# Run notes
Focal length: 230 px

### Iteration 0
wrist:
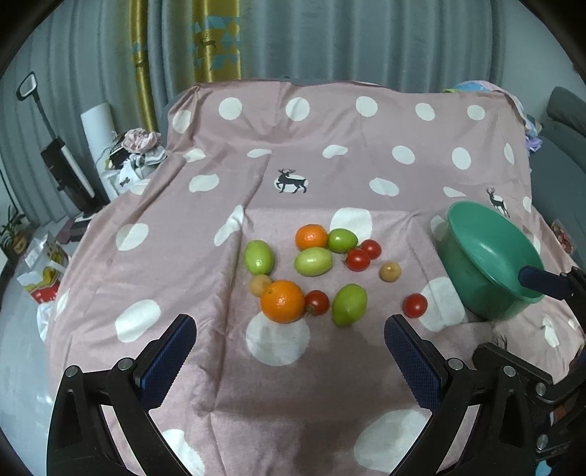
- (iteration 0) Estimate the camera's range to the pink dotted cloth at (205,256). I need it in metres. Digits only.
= 0.304

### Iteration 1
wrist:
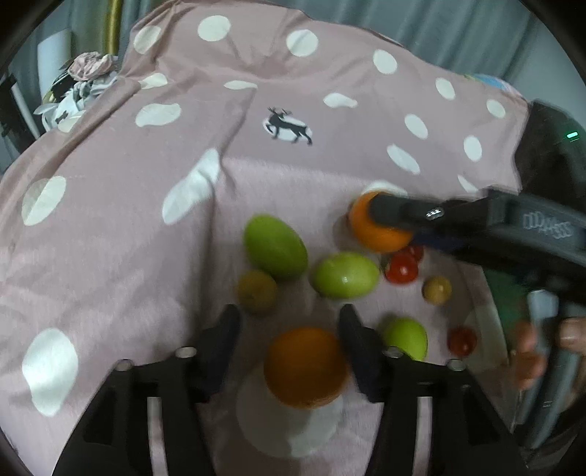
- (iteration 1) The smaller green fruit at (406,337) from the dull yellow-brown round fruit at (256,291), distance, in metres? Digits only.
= 0.101
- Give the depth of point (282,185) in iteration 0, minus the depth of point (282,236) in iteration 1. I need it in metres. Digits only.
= 0.294
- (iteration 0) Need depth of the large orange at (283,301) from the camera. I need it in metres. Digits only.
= 0.218
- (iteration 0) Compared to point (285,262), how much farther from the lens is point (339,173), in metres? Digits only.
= 0.170
